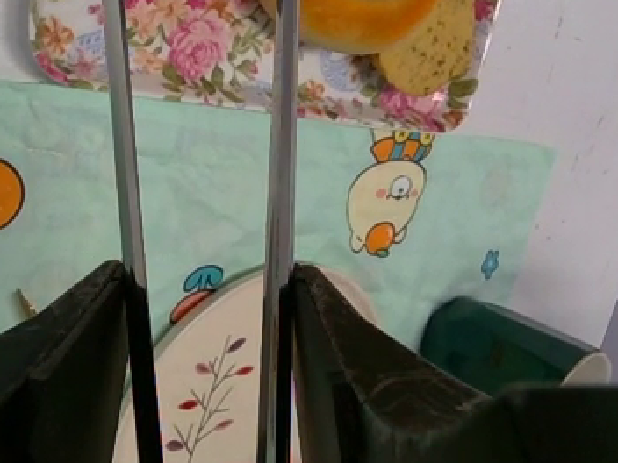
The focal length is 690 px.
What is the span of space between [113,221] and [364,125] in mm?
169

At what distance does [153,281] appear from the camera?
35.1cm

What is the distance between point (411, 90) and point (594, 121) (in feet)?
0.938

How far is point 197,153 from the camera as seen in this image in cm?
34.2

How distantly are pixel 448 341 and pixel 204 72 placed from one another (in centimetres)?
29.7

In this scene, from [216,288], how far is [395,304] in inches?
6.58

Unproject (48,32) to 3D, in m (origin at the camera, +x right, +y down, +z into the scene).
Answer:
(-0.107, -0.082, 0.271)

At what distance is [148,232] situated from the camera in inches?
13.30

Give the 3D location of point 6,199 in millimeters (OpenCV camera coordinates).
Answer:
(-130, -14, 284)

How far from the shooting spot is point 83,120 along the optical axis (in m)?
0.295

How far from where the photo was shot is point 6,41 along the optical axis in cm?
26.2

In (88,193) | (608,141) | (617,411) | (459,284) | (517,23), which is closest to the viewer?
(617,411)

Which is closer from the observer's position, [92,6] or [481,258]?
[92,6]

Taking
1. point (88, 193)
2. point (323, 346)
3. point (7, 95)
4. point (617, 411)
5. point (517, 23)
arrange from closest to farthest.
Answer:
point (617, 411), point (323, 346), point (7, 95), point (88, 193), point (517, 23)

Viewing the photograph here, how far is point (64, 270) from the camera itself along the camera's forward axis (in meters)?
0.314

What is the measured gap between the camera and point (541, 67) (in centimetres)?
52.9

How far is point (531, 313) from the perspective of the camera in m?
0.657

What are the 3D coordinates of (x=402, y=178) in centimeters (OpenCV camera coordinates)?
(6.1, -3.6, 46.1)

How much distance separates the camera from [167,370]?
0.373 metres

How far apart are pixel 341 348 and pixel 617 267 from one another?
0.732 metres

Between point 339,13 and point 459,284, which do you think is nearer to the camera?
point 339,13

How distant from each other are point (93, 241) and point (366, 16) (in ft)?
0.543

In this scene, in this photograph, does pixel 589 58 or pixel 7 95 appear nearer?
pixel 7 95
